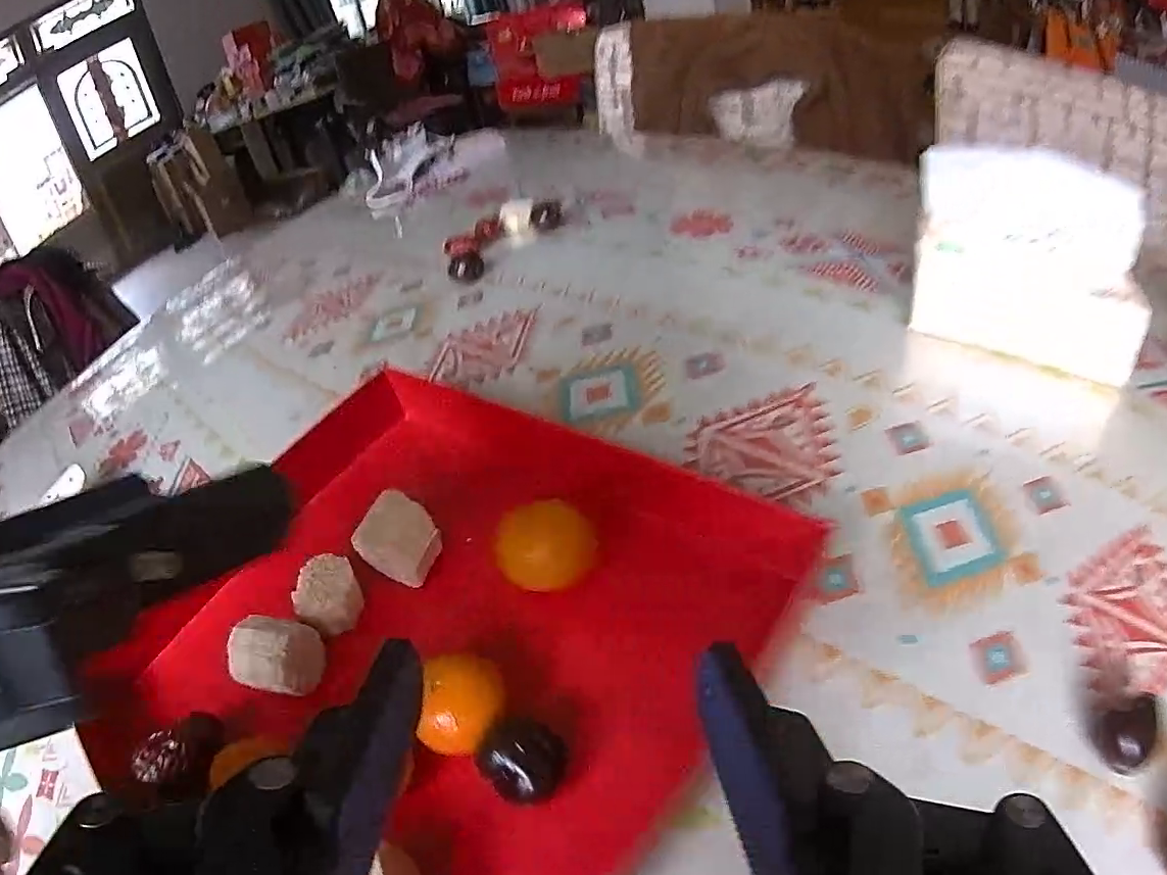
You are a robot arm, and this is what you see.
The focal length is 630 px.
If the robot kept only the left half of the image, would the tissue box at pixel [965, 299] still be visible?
no
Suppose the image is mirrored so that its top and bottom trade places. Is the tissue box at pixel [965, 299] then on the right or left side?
right
